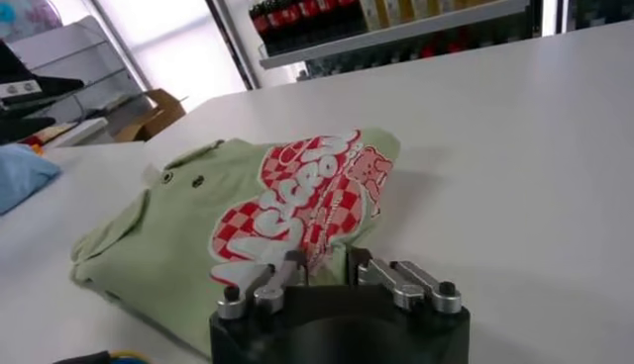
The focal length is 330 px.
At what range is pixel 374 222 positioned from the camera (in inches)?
9.69

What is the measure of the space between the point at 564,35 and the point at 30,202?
89.0 centimetres

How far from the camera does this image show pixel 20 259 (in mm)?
425

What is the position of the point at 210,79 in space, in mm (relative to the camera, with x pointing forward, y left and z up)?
(2406, 809, 783)

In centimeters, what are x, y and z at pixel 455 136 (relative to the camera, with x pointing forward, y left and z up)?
(30.0, -12.3, 4.6)

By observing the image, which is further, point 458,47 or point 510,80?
point 458,47

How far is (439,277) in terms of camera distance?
0.20 metres

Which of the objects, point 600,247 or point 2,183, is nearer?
point 600,247

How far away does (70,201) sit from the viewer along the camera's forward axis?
537 millimetres

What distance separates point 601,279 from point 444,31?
1.04m

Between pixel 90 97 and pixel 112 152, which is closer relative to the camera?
pixel 112 152

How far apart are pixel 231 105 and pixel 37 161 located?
0.44 metres

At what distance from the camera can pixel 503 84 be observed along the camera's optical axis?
0.34m

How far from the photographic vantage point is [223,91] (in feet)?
7.93

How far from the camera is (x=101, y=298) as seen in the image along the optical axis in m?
0.30

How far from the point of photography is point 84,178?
61.2 cm

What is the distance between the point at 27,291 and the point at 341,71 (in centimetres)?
112.8
